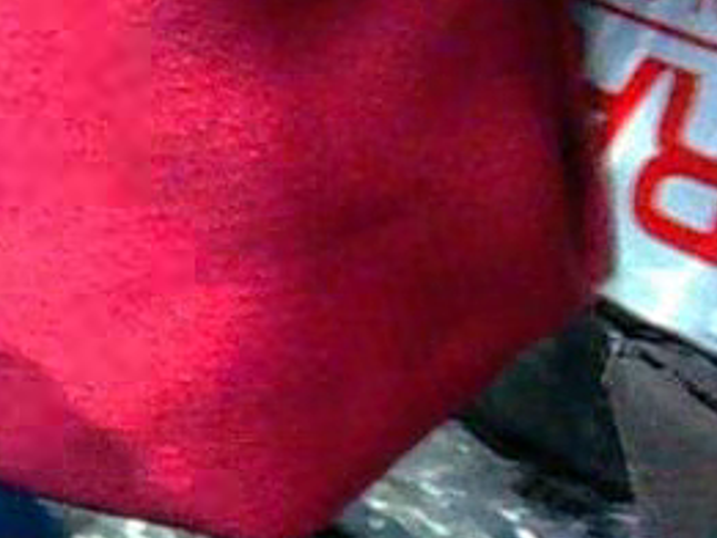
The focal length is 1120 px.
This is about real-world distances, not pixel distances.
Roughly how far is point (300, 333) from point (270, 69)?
2.5 cm

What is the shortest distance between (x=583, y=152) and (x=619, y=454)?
3.6 cm

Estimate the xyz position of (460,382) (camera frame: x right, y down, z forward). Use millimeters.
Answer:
(10, 12, 122)

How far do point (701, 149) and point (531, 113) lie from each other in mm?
20

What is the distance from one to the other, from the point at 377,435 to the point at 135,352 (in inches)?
1.05

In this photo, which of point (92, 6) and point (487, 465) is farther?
point (487, 465)

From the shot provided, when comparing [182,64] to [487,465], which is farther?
[487,465]

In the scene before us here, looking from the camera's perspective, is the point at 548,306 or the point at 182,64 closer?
the point at 182,64

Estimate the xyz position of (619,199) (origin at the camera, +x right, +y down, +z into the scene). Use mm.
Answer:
(28, -8, 128)

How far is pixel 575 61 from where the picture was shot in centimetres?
12.4

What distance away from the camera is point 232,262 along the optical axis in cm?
9.8

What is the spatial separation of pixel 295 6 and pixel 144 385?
0.122ft

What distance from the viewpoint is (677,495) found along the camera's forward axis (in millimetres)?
104

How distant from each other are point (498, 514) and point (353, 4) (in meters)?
0.081

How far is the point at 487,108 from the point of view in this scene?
0.109 metres

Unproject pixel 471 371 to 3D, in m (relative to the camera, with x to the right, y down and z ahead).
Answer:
(0.011, 0.011, 0.122)

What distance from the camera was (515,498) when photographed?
0.150 metres

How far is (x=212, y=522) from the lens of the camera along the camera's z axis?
0.108m

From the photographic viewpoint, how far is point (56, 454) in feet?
0.352

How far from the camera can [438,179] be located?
10.7 cm

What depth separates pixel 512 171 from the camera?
113mm
